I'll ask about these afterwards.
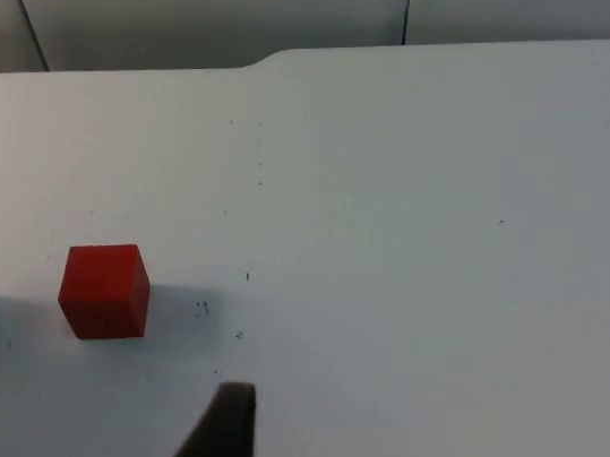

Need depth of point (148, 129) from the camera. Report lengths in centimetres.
65.9

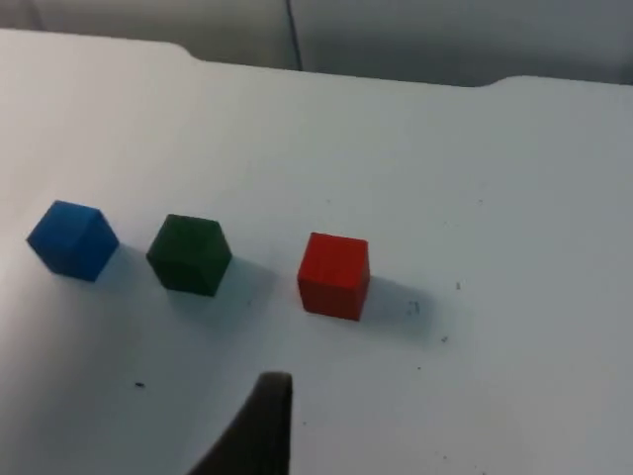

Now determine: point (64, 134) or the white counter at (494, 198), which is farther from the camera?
point (64, 134)

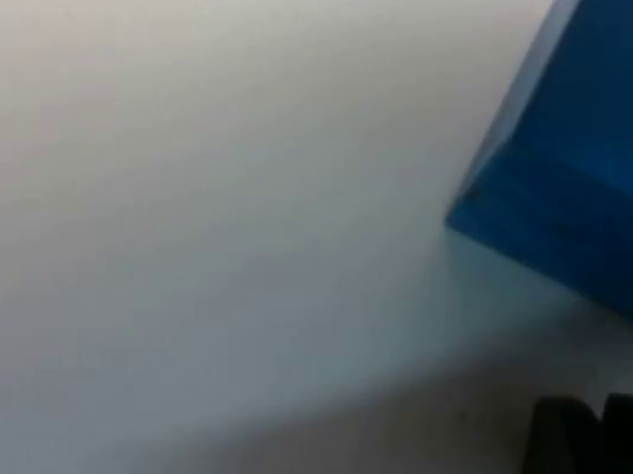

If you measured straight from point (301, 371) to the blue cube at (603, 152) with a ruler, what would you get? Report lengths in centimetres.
7.0

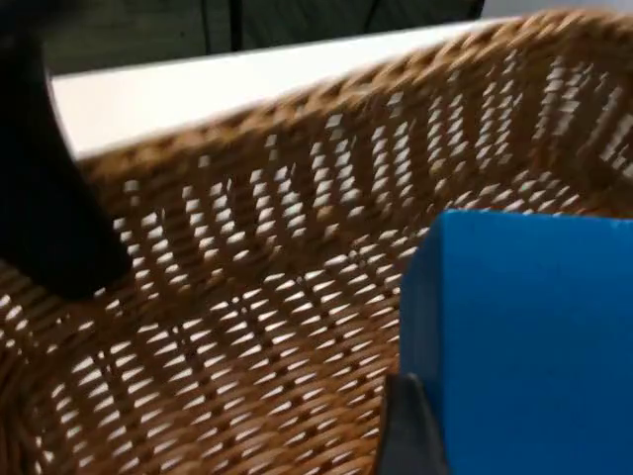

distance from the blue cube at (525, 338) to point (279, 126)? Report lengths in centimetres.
15.1

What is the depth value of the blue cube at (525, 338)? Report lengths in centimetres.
9.7

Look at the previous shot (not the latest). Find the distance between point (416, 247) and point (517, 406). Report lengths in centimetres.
3.5

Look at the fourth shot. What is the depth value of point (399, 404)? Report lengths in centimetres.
10.0

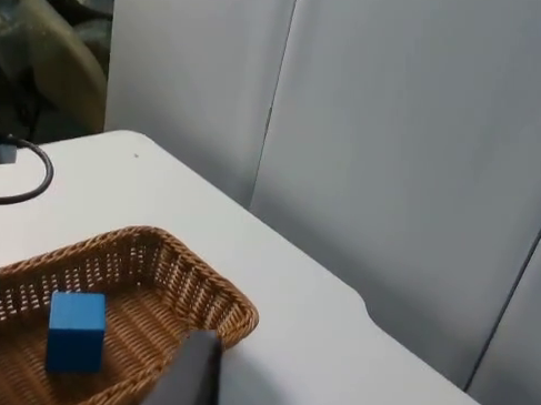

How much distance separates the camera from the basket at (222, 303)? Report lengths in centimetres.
70.5

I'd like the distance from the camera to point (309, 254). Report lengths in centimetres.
97.3

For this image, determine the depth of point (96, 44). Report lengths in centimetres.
229.2

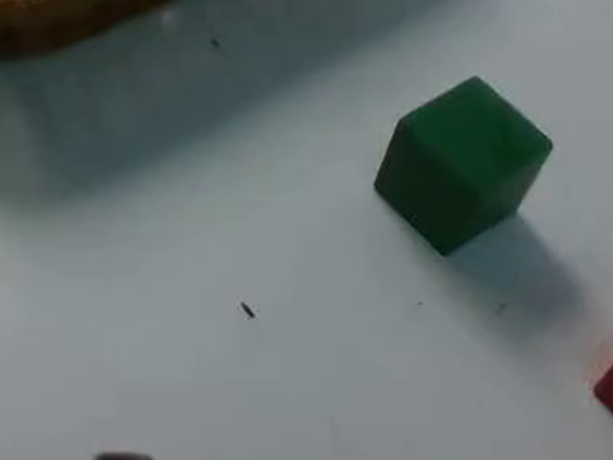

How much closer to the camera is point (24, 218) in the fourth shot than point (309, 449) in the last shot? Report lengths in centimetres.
29.5

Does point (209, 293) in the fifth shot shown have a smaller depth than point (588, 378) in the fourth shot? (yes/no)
no

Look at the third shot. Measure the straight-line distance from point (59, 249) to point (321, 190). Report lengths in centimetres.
5.2

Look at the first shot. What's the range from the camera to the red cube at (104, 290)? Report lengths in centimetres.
47.5

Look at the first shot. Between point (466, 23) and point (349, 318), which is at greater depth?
point (466, 23)

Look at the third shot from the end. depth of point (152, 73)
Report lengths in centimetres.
54.1

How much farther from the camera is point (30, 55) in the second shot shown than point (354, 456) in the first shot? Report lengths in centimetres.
37.1

